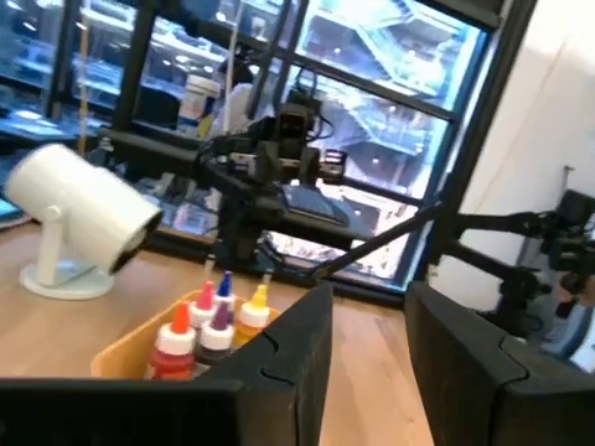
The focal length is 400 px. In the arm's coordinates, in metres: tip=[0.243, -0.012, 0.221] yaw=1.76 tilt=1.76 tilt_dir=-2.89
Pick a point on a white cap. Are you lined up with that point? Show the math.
White cap: pixel (174, 342)
Spot straight below the gripper: below the image
Offset right in the image ~ -0.097 m
Offset up in the image ~ 0.193 m
Image right, in the arm's axes = (cos(yaw), sin(yaw)) = (cos(1.76), sin(1.76)) = (-0.188, 0.982)
Image up, in the arm's axes = (-sin(yaw), cos(yaw)) = (-0.982, -0.188)
Move = offset right * image right + offset up * image up = -0.097 * (-0.188, 0.982) + 0.193 * (-0.982, -0.188) = (-0.171, -0.132) m
New position = tip + move = (0.243, -0.012) + (-0.171, -0.132) = (0.072, -0.144) m
Distance to move = sqrt((-0.171)**2 + (-0.132)**2) = 0.216 m
Lined up (within 0.02 m)? 0.216 >= 0.02, so no
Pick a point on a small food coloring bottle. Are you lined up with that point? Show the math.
Small food coloring bottle: pixel (215, 340)
Spot straight below the gripper: below the image
Offset right in the image ~ -0.069 m
Offset up in the image ~ 0.214 m
Image right, in the arm's axes = (cos(yaw), sin(yaw)) = (cos(1.76), sin(1.76)) = (-0.188, 0.982)
Image up, in the arm's axes = (-sin(yaw), cos(yaw)) = (-0.982, -0.188)
Move = offset right * image right + offset up * image up = -0.069 * (-0.188, 0.982) + 0.214 * (-0.982, -0.188) = (-0.197, -0.108) m
New position = tip + move = (0.243, -0.012) + (-0.197, -0.108) = (0.046, -0.120) m
Distance to move = sqrt((-0.197)**2 + (-0.108)**2) = 0.225 m
Lined up (within 0.02 m)? 0.225 >= 0.02, so no
